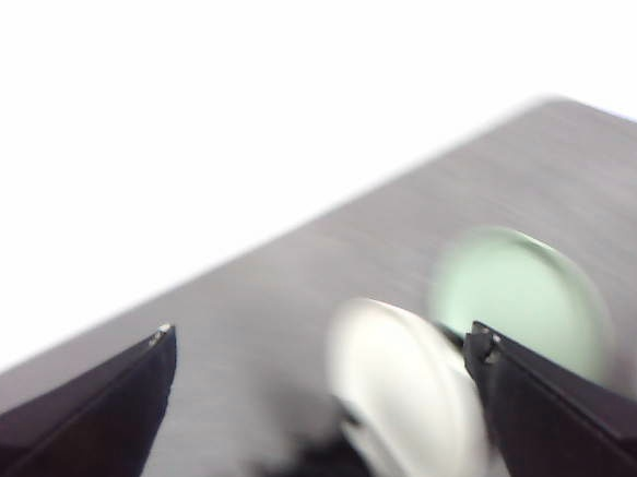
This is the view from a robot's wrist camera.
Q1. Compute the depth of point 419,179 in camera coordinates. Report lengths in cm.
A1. 94.3

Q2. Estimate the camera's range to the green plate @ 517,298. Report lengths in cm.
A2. 56.5

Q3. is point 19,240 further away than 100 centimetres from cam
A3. No.

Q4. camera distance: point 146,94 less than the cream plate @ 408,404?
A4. No.

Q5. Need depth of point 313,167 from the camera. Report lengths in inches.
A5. 36.2

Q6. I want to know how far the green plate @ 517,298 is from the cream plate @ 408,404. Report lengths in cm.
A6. 17.6

